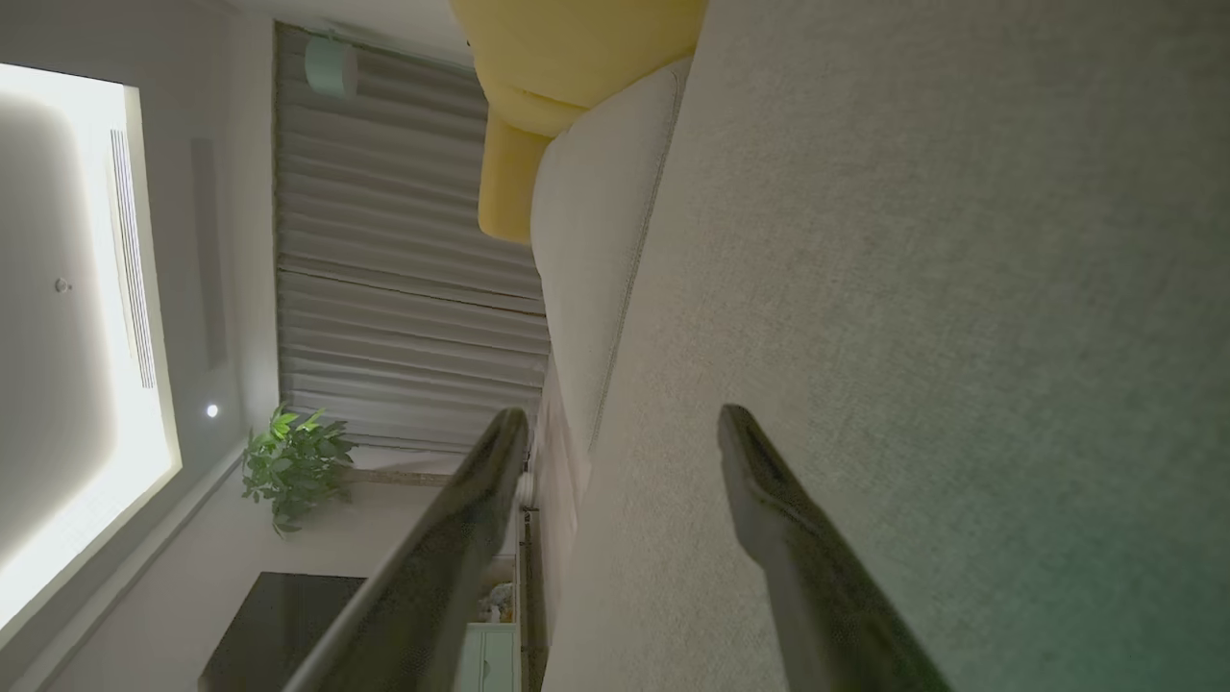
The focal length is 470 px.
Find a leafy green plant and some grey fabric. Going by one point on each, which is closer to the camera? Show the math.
Leafy green plant: pixel (296, 457), depth ≈ 299.0 cm
Grey fabric: pixel (933, 277), depth ≈ 12.6 cm
Comparison: 12.6 < 299.0
Closer: grey fabric
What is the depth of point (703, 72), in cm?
31.5
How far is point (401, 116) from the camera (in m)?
3.119
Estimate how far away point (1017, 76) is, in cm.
11.0
